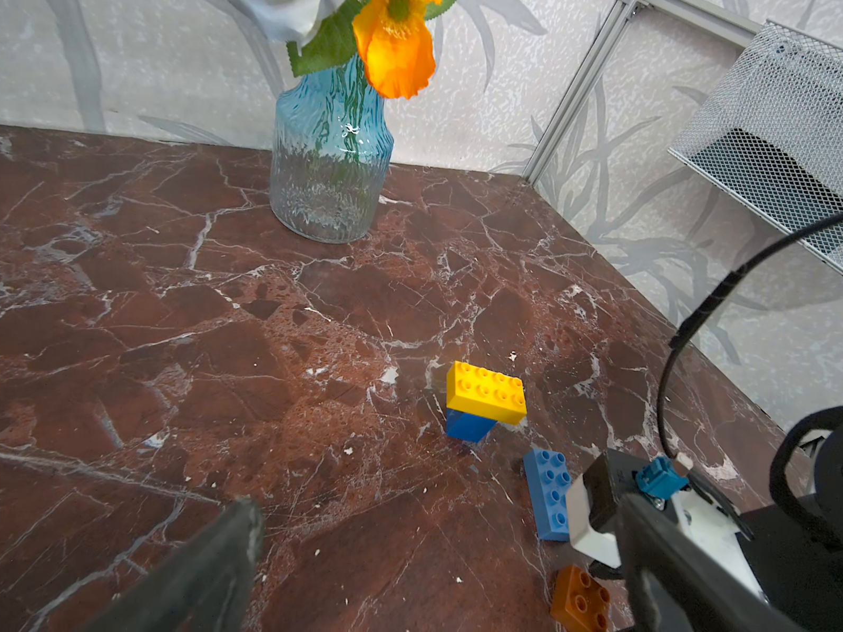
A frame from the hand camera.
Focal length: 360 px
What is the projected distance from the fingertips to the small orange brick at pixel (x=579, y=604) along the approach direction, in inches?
2.9 inches
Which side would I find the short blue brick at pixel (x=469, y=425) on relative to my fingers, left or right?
right
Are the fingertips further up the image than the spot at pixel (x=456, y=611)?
yep
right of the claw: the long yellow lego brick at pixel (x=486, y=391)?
yep
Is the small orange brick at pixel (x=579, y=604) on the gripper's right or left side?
right
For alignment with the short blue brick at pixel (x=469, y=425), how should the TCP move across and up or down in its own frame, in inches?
right 1.1 inches / down 5.1 inches
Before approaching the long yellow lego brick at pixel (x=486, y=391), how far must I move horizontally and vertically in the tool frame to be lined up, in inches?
right 1.5 inches / down 3.7 inches
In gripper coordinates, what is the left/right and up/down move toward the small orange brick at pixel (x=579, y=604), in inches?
right 3.9 inches / down 7.7 inches
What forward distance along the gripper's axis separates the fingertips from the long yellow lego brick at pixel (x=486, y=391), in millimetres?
166 millimetres
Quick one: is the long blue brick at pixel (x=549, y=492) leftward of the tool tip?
nope
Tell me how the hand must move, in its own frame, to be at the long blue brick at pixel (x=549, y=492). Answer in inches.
right 3.6 inches / down 6.5 inches / forward 5.3 inches
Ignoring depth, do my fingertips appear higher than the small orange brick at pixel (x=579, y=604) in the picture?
yep
